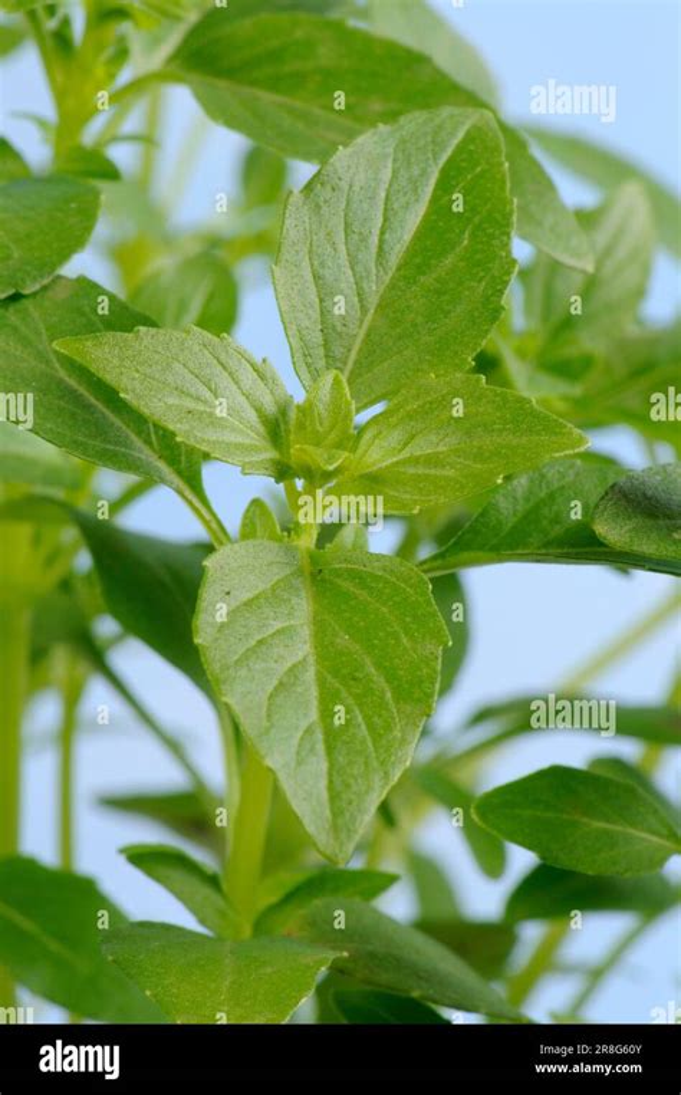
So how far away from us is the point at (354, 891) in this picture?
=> 0.244 m.
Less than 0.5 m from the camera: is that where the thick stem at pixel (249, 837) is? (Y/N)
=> Y.
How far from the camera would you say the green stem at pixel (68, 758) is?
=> 0.322 m.
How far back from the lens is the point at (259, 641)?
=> 0.202 m.
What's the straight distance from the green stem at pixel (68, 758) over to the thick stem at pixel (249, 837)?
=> 0.088 m.
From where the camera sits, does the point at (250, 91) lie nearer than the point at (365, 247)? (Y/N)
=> N.
